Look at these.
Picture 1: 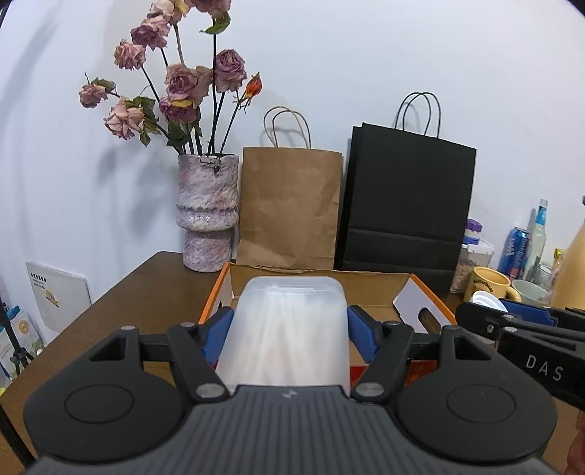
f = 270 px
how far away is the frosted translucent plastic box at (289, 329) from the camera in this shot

12.8 centimetres or so.

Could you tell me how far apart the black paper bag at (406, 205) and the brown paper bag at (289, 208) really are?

Approximately 23.0 centimetres.

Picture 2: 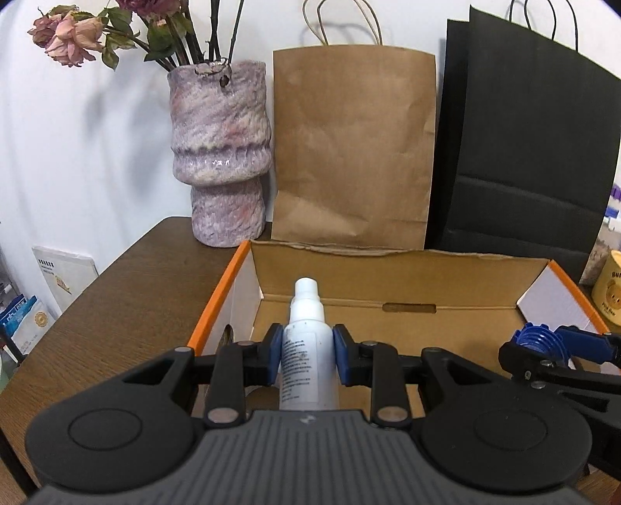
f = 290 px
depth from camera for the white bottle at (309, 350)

It's about 12.8 centimetres away.

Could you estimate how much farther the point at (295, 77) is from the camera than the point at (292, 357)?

Something like 18.3 centimetres.

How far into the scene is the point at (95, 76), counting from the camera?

I'd say 36.6 centimetres.

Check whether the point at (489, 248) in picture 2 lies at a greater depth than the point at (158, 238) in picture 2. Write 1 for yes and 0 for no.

0

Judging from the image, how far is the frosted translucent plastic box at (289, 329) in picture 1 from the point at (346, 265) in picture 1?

I'd say 40.9 centimetres.

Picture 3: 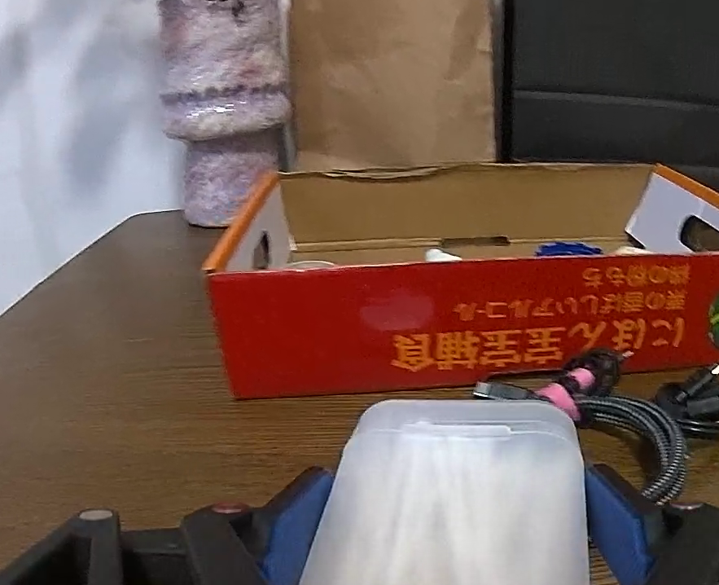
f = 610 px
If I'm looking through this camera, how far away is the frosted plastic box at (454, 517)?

I'd say 12.4 centimetres.

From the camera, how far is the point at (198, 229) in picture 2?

Approximately 37.6 centimetres.

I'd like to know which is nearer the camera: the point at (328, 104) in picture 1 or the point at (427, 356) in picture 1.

The point at (427, 356) in picture 1 is closer.

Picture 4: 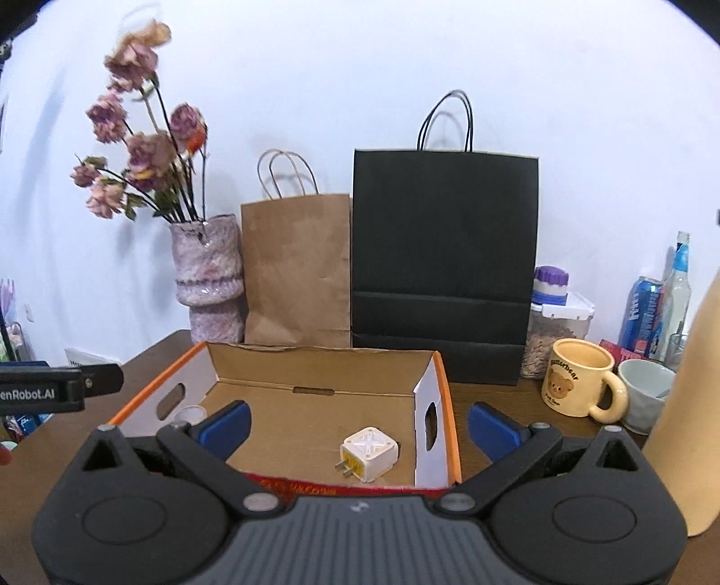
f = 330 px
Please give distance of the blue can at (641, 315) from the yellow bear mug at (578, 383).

The distance is about 25.0 centimetres.

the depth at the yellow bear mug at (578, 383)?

Depth: 35.5 centimetres.

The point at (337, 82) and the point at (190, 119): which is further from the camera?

The farther one is the point at (337, 82).

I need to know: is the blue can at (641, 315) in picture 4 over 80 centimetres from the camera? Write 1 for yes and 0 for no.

0

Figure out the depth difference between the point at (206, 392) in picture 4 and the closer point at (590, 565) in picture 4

Approximately 40.6 centimetres.

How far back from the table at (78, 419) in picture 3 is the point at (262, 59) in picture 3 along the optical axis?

Just about 24.9 centimetres.

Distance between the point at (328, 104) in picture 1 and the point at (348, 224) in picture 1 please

I get 26.9 centimetres.

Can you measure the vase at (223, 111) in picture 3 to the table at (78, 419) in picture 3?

My estimate is 34.1 centimetres.

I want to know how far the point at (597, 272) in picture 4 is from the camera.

That's 48.0 centimetres.

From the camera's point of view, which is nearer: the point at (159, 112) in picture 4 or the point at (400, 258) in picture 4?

That's the point at (400, 258) in picture 4.

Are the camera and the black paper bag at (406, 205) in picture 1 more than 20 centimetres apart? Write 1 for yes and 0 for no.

1

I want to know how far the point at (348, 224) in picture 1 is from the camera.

50.3 centimetres.

